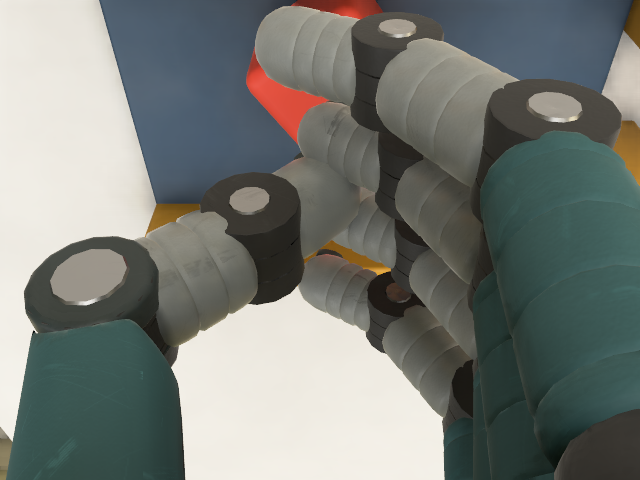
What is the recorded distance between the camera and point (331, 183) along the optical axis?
0.411ft

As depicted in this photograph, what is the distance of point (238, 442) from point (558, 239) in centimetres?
43.8

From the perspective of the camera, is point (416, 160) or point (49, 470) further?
point (416, 160)

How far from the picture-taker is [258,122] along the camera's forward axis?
251 millimetres

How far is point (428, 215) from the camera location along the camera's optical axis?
0.11 metres

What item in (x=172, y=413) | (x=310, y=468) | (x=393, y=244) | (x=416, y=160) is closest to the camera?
(x=172, y=413)

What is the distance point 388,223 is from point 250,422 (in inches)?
13.38

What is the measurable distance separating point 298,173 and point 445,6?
12.7 centimetres

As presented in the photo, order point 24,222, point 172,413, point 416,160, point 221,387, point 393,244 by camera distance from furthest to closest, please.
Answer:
point 221,387 > point 24,222 > point 393,244 > point 416,160 > point 172,413

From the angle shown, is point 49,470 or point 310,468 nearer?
point 49,470

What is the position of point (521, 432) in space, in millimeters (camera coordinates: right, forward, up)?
(25, 71, -24)

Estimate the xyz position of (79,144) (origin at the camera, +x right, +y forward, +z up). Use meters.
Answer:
(-0.112, 0.267, 0.044)

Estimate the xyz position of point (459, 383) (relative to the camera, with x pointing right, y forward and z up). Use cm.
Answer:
(3.1, 12.7, -3.2)

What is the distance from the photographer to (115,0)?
21.6 cm

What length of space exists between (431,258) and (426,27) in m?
0.05

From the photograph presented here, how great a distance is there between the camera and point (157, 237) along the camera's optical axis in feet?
0.36

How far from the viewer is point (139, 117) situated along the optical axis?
0.25m

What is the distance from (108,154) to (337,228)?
17.9 centimetres

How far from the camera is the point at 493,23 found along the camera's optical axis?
0.22 metres

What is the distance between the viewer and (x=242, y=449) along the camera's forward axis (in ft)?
1.53

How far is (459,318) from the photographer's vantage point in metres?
0.12

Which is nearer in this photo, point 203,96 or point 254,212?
point 254,212

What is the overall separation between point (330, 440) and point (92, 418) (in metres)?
0.40
